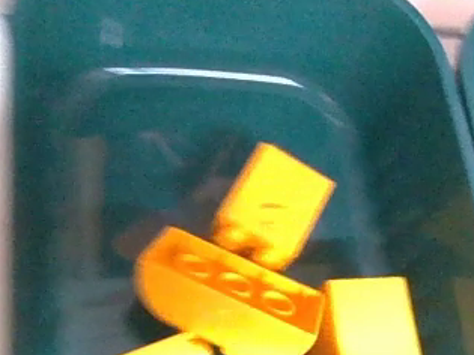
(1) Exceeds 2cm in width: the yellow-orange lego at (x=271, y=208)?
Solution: Yep
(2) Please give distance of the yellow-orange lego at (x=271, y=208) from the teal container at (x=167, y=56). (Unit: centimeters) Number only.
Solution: 8.7
